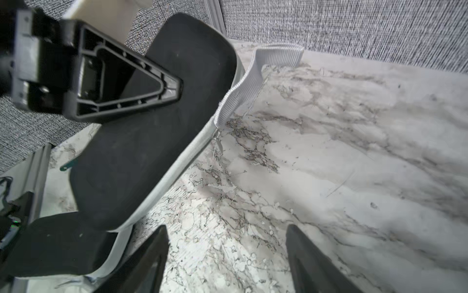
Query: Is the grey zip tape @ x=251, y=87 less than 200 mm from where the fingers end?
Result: yep
